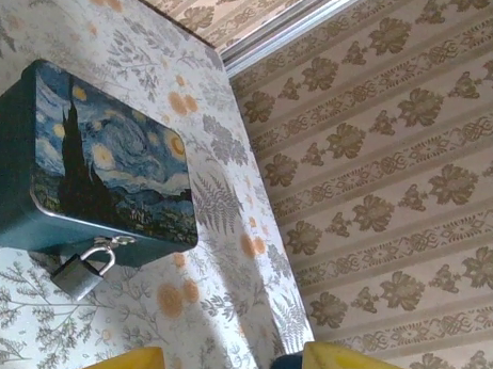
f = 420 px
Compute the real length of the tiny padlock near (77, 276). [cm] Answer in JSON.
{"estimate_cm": 5.1}

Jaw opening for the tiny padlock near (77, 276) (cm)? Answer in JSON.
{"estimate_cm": 3.2}

